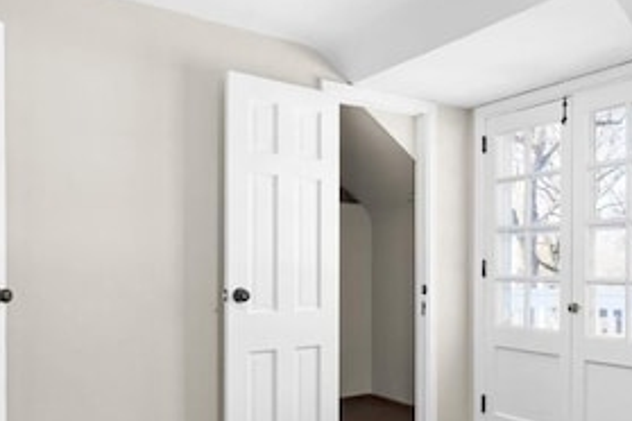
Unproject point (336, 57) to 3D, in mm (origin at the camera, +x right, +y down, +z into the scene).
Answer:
(136, -796, 3528)

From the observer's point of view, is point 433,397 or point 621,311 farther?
point 433,397

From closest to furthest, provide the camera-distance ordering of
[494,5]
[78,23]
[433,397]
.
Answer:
[494,5] → [78,23] → [433,397]

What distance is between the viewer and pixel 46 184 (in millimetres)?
2891

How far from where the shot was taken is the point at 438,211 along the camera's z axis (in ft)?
12.5

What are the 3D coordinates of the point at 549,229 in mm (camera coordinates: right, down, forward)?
(1279, 102, 3385)

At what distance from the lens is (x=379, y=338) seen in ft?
16.9

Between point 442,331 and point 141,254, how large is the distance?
5.71 ft

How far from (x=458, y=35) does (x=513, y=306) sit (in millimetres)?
1650

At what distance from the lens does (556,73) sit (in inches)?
125

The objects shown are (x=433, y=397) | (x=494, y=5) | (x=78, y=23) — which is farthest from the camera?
(x=433, y=397)

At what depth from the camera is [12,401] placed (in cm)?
276

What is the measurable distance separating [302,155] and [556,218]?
138cm

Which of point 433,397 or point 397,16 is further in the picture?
point 433,397

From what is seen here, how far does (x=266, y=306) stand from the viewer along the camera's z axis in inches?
126

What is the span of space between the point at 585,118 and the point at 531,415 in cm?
165

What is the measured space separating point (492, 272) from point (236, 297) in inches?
60.9

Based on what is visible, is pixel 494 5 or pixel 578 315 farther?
pixel 578 315

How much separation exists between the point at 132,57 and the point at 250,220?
0.86m

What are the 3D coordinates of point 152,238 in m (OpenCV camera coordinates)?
(-0.69, 0.13, 3.07)

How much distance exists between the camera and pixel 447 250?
12.6 feet

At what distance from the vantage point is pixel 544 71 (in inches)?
124

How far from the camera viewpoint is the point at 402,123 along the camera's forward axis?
3.91 m
